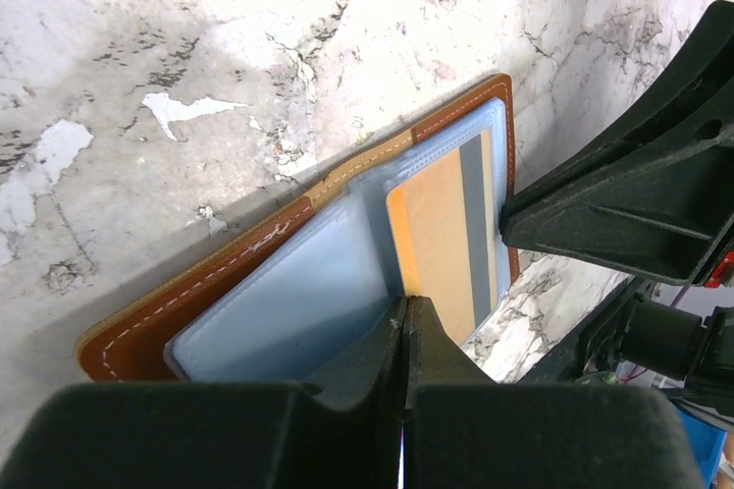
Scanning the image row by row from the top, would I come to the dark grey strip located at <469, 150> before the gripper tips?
yes

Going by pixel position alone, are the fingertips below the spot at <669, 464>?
no

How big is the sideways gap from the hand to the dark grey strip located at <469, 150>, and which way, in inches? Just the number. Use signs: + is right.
0.8

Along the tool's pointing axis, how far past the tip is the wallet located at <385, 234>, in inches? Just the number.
0.4

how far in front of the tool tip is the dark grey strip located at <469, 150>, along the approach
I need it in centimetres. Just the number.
4.5

